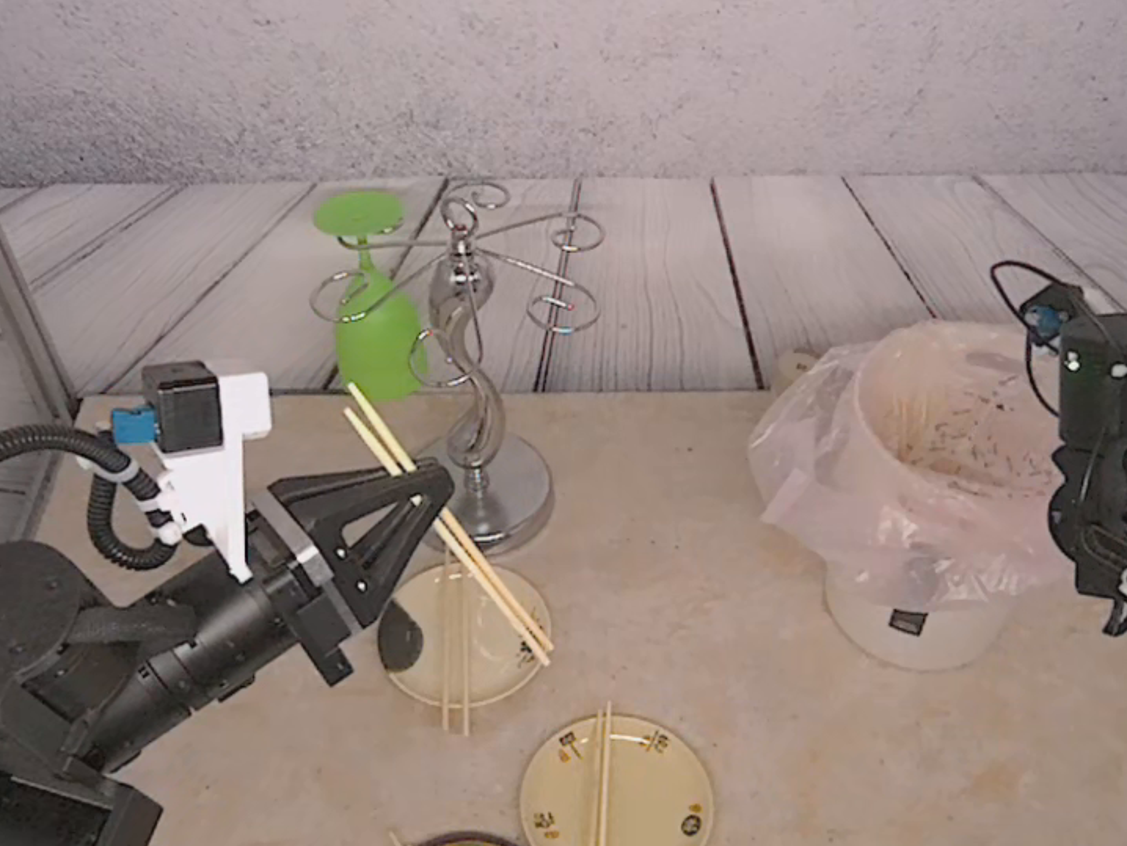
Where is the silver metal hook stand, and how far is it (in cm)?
(471, 226), 91.0 cm
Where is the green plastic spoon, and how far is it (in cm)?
(380, 320), 103.6 cm
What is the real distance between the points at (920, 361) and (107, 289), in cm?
77.0
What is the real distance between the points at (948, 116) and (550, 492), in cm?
49.0
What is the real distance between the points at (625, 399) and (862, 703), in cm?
41.5
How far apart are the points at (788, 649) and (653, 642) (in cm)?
11.8
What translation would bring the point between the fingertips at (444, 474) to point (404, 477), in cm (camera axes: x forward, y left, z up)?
-1.7, 1.7, -0.2
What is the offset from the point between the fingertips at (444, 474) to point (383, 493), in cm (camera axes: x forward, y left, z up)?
-2.2, 2.6, -0.9
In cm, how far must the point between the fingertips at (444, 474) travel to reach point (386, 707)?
48.4
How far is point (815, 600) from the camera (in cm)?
106.5
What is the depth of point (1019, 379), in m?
0.953
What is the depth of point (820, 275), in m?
1.162
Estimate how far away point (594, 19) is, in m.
0.967
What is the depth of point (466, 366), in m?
1.019
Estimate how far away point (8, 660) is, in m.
0.428
